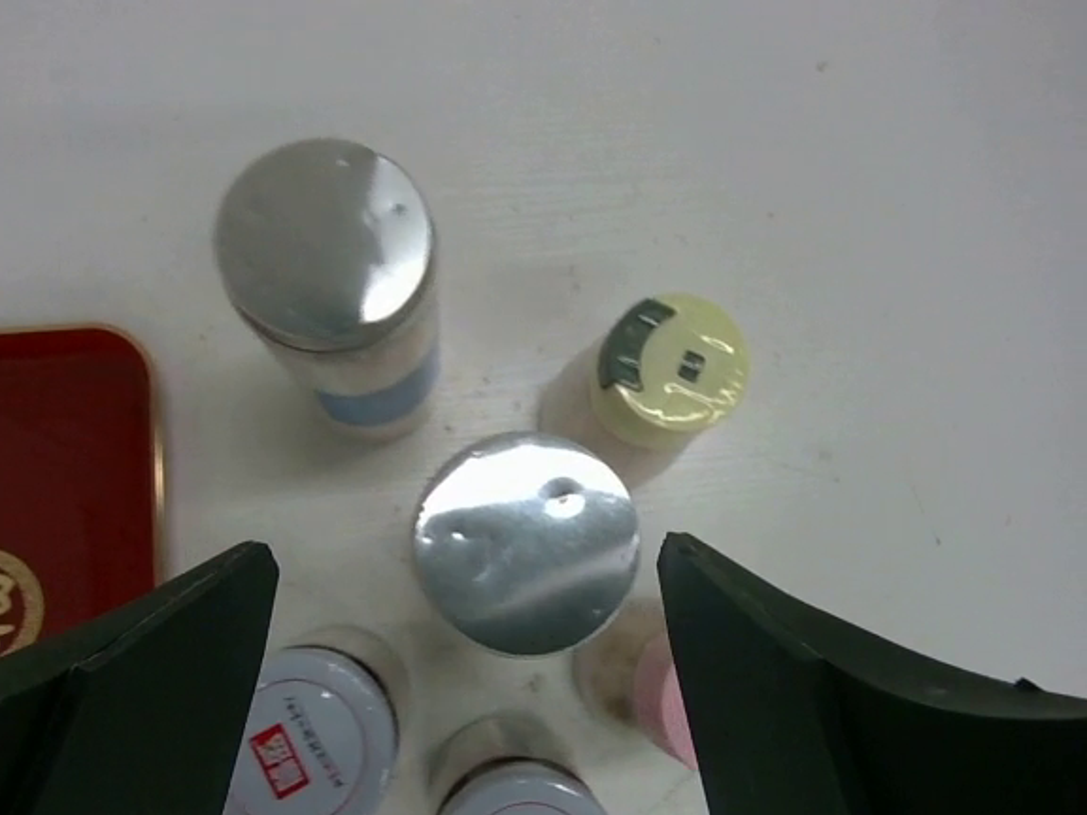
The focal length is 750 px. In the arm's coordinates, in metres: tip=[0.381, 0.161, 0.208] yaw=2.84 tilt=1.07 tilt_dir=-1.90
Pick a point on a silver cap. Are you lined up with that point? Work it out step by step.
Silver cap: pixel (527, 523)
Going straight down, the gripper lands at: (464, 566)
Error right in the picture ~ 0.016 m
Error up in the picture ~ 0.010 m
Picture right, in the arm's axes = (cos(yaw), sin(yaw)) = (cos(2.84), sin(2.84)) = (-0.955, 0.297)
Picture up, in the arm's axes = (-sin(yaw), cos(yaw)) = (-0.297, -0.955)
Move = error right * picture right + error up * picture up = 0.016 * (-0.955, 0.297) + 0.010 * (-0.297, -0.955) = (-0.018, -0.005) m
New position = tip + move = (0.381, 0.161) + (-0.018, -0.005) = (0.363, 0.156) m
Length of the move = sqrt((-0.018)**2 + (-0.005)**2) = 0.019 m
Lined up (within 0.02 m)? 0.019 < 0.02, so yes
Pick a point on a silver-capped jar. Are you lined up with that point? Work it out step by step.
Silver-capped jar: pixel (325, 236)
Going straight down, the gripper lands at: (464, 566)
Error right in the picture ~ -0.036 m
Error up in the picture ~ 0.085 m
Picture right, in the arm's axes = (cos(yaw), sin(yaw)) = (cos(2.84), sin(2.84)) = (-0.955, 0.297)
Picture up, in the arm's axes = (-sin(yaw), cos(yaw)) = (-0.297, -0.955)
Move = error right * picture right + error up * picture up = -0.036 * (-0.955, 0.297) + 0.085 * (-0.297, -0.955) = (0.009, -0.092) m
New position = tip + move = (0.381, 0.161) + (0.009, -0.092) = (0.390, 0.069) m
Length of the move = sqrt(0.009**2 + (-0.092)**2) = 0.092 m
Lined up (within 0.02 m)? 0.092 >= 0.02, so no
